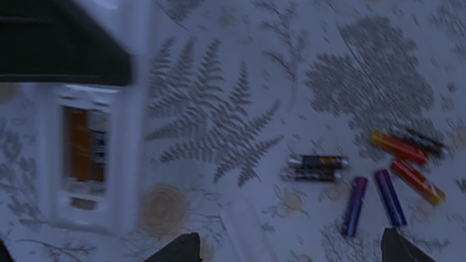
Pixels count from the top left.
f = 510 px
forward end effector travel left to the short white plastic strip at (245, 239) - 120mm
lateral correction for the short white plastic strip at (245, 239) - 34mm left
